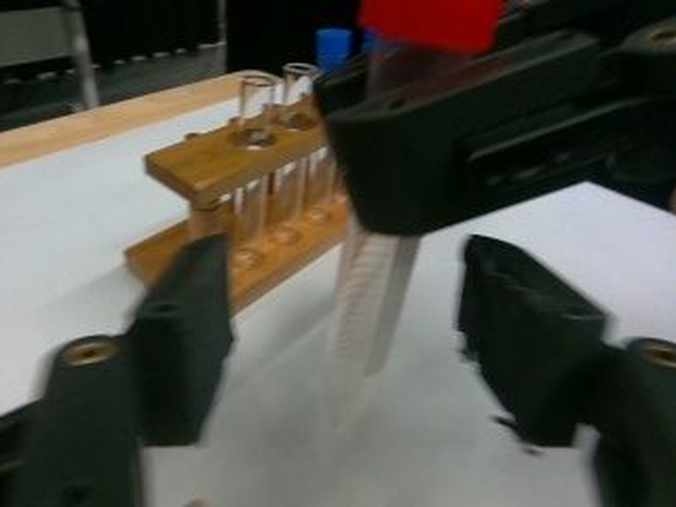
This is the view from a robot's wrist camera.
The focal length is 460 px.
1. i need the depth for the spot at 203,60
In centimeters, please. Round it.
233 cm from the camera.
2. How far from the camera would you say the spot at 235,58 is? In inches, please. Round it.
Its depth is about 54 in.
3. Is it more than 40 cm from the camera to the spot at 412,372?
No.
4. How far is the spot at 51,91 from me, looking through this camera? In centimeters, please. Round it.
It's roughly 179 cm from the lens.
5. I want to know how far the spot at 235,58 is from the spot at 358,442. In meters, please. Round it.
approx 1.41 m
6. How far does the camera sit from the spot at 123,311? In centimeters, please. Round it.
It's about 23 cm away.
